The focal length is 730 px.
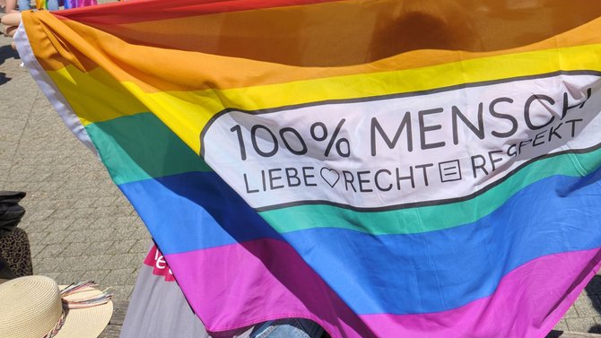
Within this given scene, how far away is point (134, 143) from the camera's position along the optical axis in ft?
6.87

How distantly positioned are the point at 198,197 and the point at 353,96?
53 centimetres

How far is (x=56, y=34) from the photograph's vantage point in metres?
2.01

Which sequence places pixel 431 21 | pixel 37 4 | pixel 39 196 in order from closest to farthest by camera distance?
pixel 431 21 → pixel 39 196 → pixel 37 4

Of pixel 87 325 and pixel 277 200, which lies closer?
pixel 277 200

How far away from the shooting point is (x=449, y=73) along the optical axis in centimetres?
185

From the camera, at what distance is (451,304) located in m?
1.89

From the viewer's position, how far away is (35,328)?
227 cm

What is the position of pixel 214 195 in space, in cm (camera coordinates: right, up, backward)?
(-23, -7, -208)

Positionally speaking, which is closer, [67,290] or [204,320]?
[204,320]

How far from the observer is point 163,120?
1.99m

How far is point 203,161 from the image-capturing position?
205 centimetres

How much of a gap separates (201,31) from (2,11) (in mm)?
14812

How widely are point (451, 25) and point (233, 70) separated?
1.90 feet

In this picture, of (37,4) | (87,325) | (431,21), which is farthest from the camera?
(37,4)

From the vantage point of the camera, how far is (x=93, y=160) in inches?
234

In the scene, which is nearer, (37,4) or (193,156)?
(193,156)

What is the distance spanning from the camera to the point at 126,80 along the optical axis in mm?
1994

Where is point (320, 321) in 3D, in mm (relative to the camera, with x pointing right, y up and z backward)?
(60, -425, -2068)

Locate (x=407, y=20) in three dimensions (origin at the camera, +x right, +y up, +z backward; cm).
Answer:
(27, 38, -183)

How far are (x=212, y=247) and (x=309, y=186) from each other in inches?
13.4

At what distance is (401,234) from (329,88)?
43 cm

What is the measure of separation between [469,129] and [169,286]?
0.91 meters
